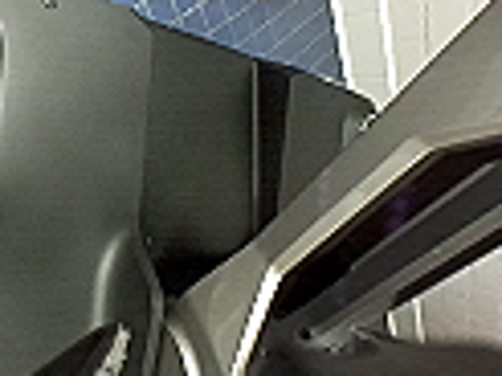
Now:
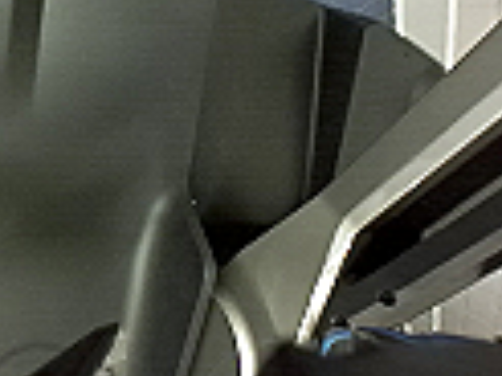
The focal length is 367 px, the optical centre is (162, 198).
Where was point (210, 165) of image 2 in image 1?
[162, 207]
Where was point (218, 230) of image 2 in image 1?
[175, 263]
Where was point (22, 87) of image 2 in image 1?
out of view
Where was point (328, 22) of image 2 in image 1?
[260, 73]
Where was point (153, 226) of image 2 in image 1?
[108, 264]
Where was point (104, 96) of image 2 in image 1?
[56, 160]
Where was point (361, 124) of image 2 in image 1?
[297, 160]
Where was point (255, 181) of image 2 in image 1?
[206, 217]
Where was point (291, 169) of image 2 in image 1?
[240, 203]
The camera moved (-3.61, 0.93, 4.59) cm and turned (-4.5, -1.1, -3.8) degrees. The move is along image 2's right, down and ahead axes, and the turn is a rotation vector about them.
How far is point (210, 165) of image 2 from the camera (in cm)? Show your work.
Match in image 1: (162, 207)
Lens distortion: small
Without the rotation = (162, 207) rotated by (4.5, 1.1, 3.8) degrees = (169, 178)
Shift in x = 169 - 210 = -41 px
Pixels from centre = 169 - 162 = 7 px
Depth = (focal length × move right - pixels from centre × move ahead) / shift = (367 × (-3.61) - 7 × 4.59) / (-41) = (-1324.87 - 32.13) / (-41) = -1357 / (-41) = 33.1 cm
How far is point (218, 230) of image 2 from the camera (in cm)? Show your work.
Match in image 1: (175, 263)
Lens distortion: small
Without the rotation = (175, 263) rotated by (4.5, 1.1, 3.8) degrees = (179, 235)
Shift in x = 179 - 218 = -39 px
Pixels from centre = 179 - 162 = 17 px
Depth = (focal length × move right - pixels from centre × move ahead) / shift = (367 × (-3.61) - 17 × 4.59) / (-39) = (-1324.87 - 78.03) / (-39) = -1402.9 / (-39) = 36.0 cm
